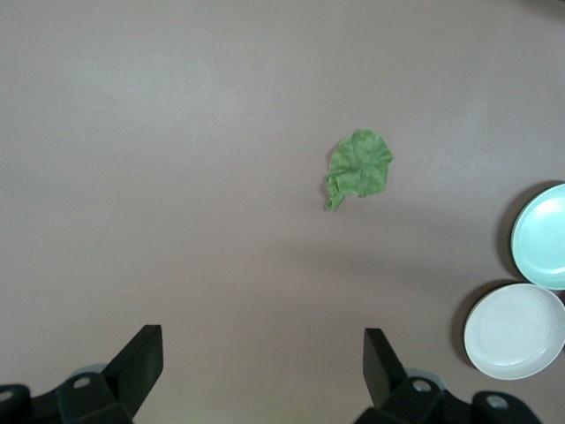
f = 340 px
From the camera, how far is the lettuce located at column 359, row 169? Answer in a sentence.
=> From where the picture was taken, the lettuce located at column 359, row 169 is about 59.5 centimeters away.
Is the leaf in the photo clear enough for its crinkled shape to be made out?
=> Yes, the leaf is clear enough to see its crinkled shape.
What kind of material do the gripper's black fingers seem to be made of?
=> They seem to be made of a hard material such as plastic.
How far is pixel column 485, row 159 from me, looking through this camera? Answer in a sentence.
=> Pixel column 485, row 159 is at a depth of 60.5 centimeters.
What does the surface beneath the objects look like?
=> It is a plain, smooth, greyish-beige surface with a slight sheen.
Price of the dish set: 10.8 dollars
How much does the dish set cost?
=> The dish set costs 10.8 dollars.
